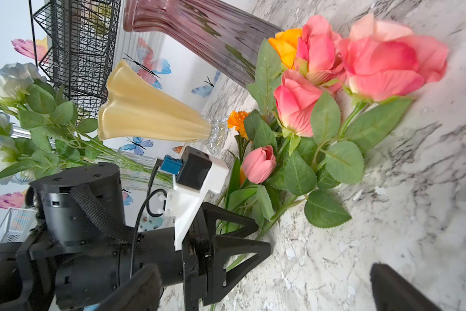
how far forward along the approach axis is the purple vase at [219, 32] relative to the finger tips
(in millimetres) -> ~269 mm
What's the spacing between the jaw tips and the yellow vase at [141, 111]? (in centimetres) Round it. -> ~38 cm
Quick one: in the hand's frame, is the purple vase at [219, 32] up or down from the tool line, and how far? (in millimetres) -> Up 91 mm
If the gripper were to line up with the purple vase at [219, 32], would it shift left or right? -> Left
